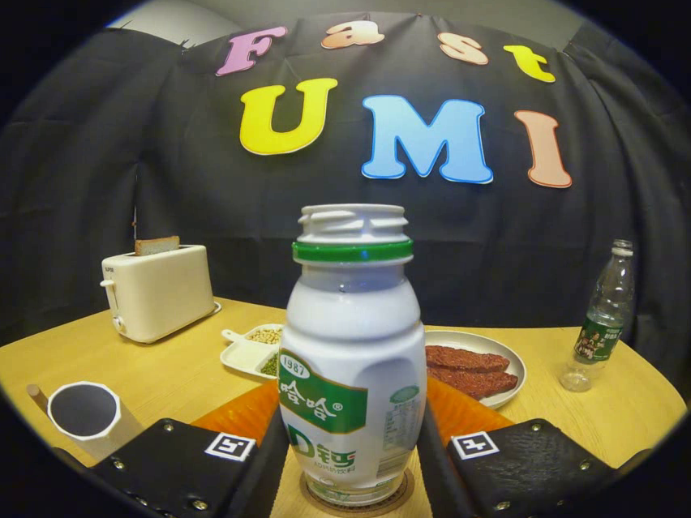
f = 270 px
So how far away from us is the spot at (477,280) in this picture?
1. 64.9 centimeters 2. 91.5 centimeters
1.
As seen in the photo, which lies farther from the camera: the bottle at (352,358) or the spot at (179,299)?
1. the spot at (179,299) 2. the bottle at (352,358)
1.
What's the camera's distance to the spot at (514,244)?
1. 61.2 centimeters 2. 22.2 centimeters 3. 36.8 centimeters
1.
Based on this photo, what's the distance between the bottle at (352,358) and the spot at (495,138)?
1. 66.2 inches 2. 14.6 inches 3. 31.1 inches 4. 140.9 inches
3.
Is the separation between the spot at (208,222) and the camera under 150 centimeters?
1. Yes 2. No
1.
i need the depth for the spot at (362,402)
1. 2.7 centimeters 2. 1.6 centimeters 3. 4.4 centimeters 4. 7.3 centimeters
4.
